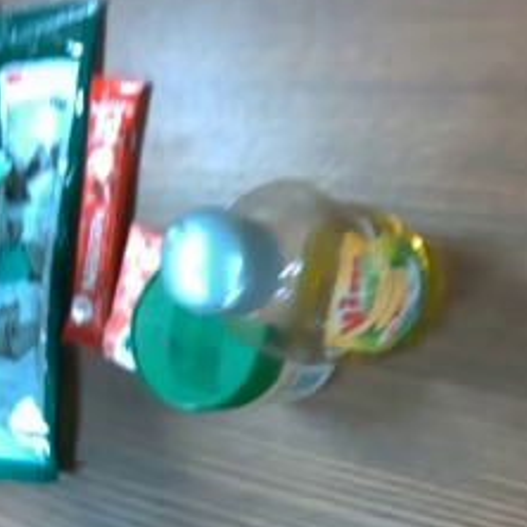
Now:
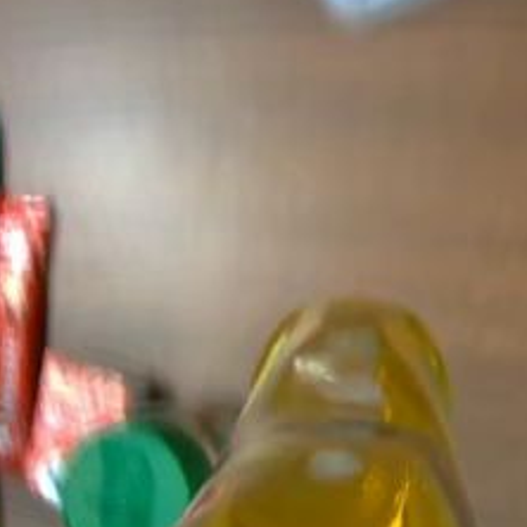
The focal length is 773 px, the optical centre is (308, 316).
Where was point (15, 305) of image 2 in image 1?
[105, 181]
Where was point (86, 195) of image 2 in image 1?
[179, 73]
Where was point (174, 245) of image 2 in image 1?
[261, 118]
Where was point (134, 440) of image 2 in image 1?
hidden
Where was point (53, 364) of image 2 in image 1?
[137, 234]
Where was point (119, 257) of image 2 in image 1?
[207, 133]
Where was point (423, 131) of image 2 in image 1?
out of view
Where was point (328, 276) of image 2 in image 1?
[414, 142]
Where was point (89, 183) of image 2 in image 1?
[182, 63]
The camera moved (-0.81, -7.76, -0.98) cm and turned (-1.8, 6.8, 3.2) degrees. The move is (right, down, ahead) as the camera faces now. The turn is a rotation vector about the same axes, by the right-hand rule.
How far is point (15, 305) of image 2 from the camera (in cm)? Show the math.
Match in image 1: (105, 181)
Lens distortion: small
With the camera's turn undone = (105, 181) rotated by (1.8, -6.8, -3.2) degrees = (-7, 165)
Shift in y = 165 − 305 = -140 px
Pixels from centre = 165 − 316 = -151 px
Depth = (focal length × move down − pixels from centre × move ahead) ÷ shift = (773 × (-7.76) − (-151) × (-0.98)) ÷ (-140) = (-5998.48 − 147.98) ÷ (-140) = -6146.46 ÷ (-140) = 43.9 cm
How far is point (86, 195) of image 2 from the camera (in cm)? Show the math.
Match in image 1: (179, 73)
Lens distortion: small
With the camera's turn undone = (179, 73) rotated by (1.8, -6.8, -3.2) degrees = (66, 49)
Shift in y = 49 − 195 = -146 px
Pixels from centre = 49 − 316 = -267 px
Depth = (focal length × move down − pixels from centre × move ahead) ÷ shift = (773 × (-7.76) − (-267) × (-0.98)) ÷ (-146) = (-5998.48 − 261.66) ÷ (-146) = -6260.14 ÷ (-146) = 42.9 cm
